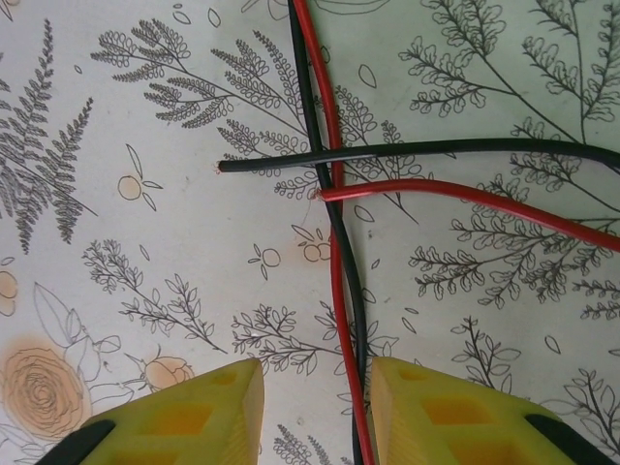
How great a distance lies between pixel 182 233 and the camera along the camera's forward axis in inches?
4.70

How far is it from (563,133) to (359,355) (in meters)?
0.08

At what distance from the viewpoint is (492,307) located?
4.01 inches

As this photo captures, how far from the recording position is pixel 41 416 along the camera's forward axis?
145 millimetres

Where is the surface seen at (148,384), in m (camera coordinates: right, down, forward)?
(-0.057, 0.053, 0.131)

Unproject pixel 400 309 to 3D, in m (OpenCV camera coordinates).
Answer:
(0.025, 0.022, 0.107)

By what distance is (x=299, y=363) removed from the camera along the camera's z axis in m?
0.12

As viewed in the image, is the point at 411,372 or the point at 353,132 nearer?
the point at 411,372

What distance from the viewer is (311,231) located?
11.0 centimetres

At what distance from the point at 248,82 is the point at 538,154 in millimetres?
80

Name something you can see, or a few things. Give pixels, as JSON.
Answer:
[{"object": "dark red cable", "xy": [335, 291]}]

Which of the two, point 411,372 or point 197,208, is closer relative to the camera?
point 411,372

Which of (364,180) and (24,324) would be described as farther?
(24,324)

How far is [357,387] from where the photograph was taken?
0.365 ft

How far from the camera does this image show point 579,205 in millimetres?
94

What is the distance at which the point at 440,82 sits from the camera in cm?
9.7

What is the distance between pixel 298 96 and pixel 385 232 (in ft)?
0.15

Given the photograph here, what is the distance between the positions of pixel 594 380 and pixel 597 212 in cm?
4.4
